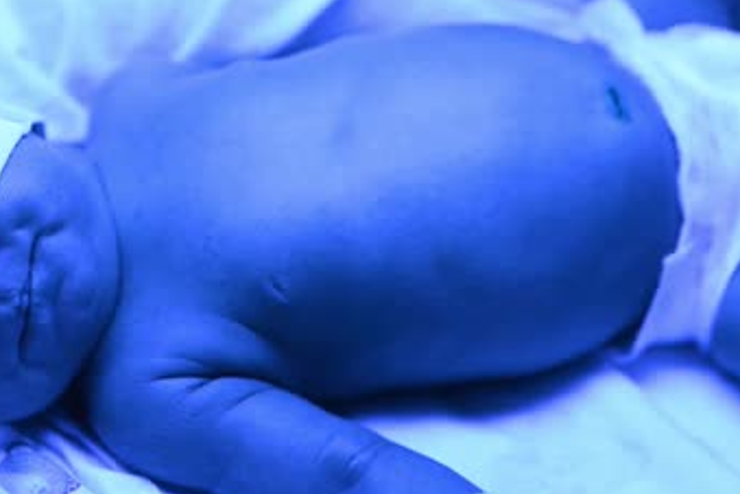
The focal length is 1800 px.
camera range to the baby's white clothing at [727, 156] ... 647 millimeters
